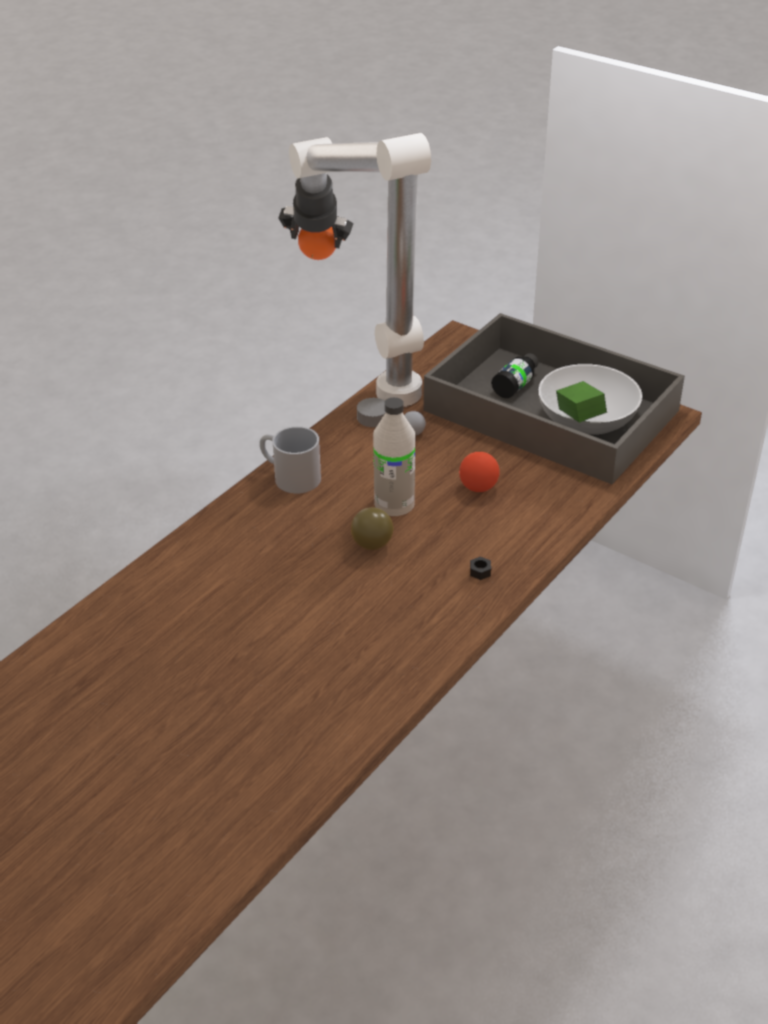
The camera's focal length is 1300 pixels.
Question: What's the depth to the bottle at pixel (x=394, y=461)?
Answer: I'd say 2.04 m.

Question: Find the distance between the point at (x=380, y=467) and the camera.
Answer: 2.06 m.

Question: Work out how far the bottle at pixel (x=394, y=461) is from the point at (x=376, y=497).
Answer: Somewhere around 0.09 m.

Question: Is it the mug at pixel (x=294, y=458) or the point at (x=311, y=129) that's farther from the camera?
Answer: It would be the point at (x=311, y=129).

